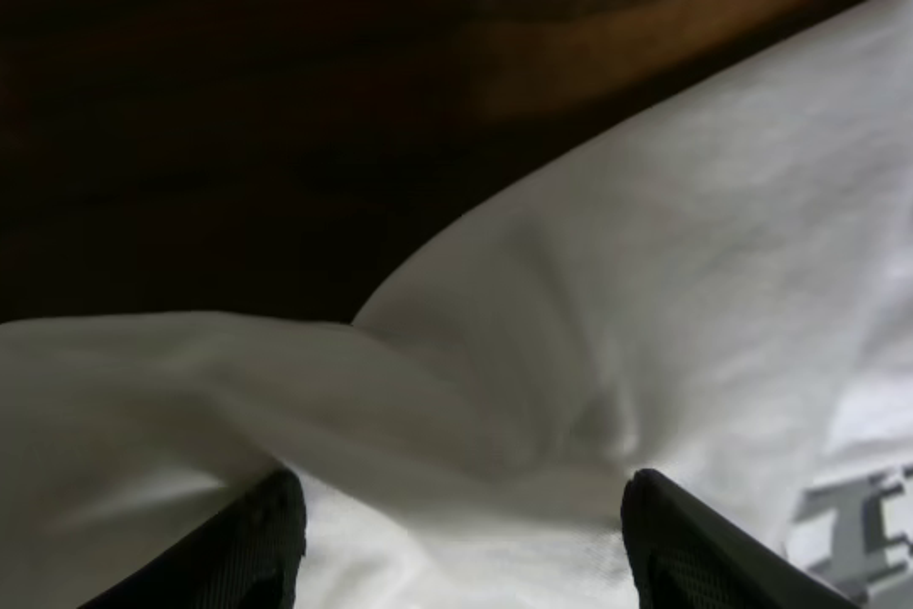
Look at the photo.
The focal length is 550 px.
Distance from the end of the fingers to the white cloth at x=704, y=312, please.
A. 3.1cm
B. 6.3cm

B

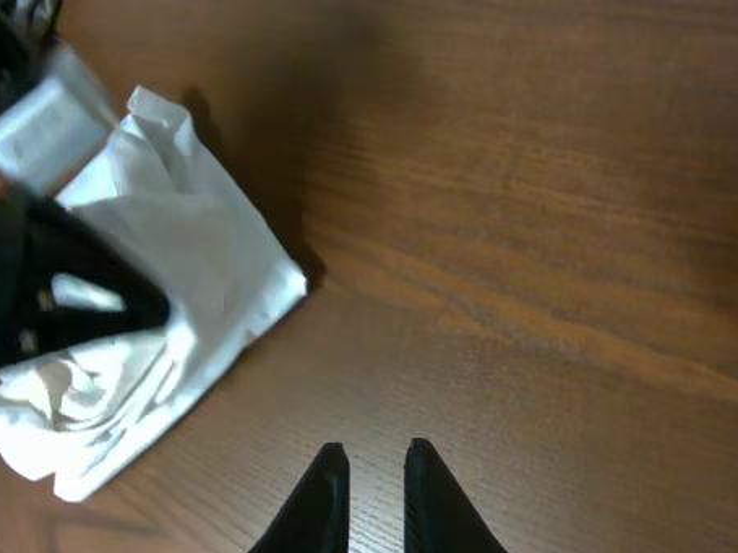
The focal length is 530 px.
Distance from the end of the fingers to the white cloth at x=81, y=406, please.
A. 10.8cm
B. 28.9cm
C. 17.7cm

B

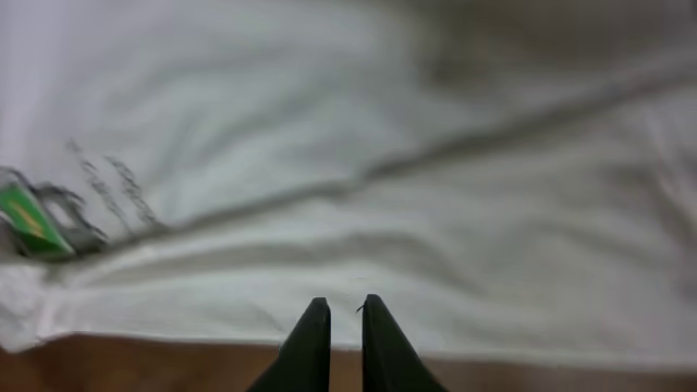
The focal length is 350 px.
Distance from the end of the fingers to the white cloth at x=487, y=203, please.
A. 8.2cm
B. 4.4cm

A

